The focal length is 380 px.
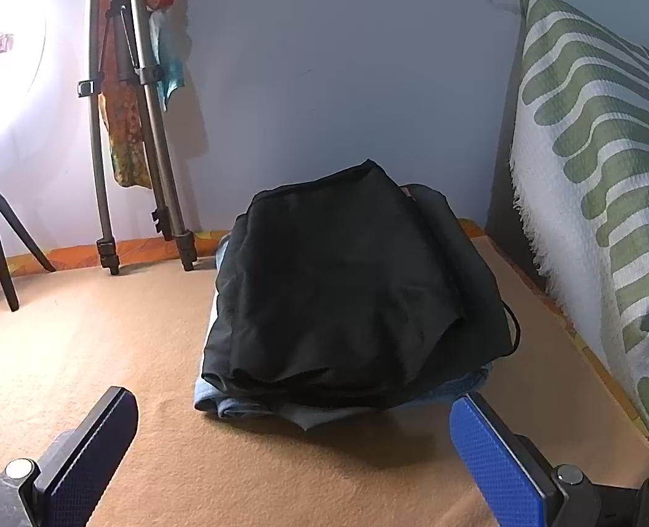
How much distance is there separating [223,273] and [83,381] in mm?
173

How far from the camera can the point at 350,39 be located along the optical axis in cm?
43.6

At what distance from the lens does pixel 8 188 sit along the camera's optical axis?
429 mm

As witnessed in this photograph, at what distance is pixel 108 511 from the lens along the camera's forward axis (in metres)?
0.193

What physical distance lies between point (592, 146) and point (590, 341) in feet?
0.767

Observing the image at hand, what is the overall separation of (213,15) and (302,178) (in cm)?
26.0

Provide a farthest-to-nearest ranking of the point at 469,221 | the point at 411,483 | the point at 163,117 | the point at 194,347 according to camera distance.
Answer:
the point at 469,221
the point at 163,117
the point at 194,347
the point at 411,483

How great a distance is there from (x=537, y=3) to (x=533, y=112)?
0.172 meters

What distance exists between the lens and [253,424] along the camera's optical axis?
0.897 ft

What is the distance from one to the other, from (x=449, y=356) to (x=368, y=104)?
0.371m

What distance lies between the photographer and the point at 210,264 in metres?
0.461

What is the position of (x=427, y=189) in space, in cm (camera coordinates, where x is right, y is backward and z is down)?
(10.8, -38.1, -7.6)

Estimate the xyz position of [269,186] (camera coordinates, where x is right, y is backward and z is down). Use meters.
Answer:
(-0.076, -0.526, -0.110)

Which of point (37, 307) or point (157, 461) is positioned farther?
point (37, 307)

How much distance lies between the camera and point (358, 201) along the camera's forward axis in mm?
371

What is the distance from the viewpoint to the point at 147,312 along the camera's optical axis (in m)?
0.381

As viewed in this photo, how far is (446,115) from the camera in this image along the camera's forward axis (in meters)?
0.514

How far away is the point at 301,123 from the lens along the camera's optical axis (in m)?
0.488

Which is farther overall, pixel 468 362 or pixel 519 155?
pixel 519 155

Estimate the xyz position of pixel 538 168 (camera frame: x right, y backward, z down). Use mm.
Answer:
(284, -435, -125)

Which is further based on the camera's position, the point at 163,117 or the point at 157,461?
the point at 163,117

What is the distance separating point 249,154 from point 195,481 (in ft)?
1.335

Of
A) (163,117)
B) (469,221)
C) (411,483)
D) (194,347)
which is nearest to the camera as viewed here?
(411,483)
